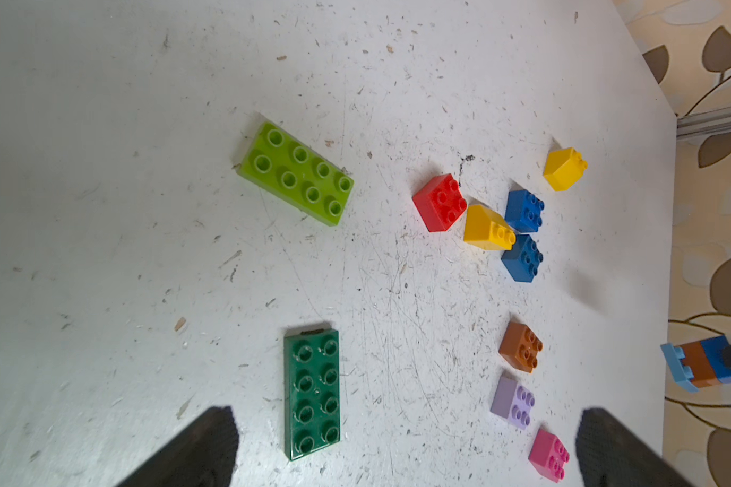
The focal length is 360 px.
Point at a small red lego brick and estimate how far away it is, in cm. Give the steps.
Location: (438, 200)
Edge pixels: (429, 181), (452, 225)
Span in pixels = √((452 − 429)² + (225 − 181)²) = 50 px
True span ≈ 3.6 cm
Depth = focal length × true span ÷ span in pixels = 360 × 3.6 ÷ 50 = 25.9 cm
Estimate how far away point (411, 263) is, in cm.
27.2
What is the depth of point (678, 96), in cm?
72.5
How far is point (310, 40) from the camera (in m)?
0.229
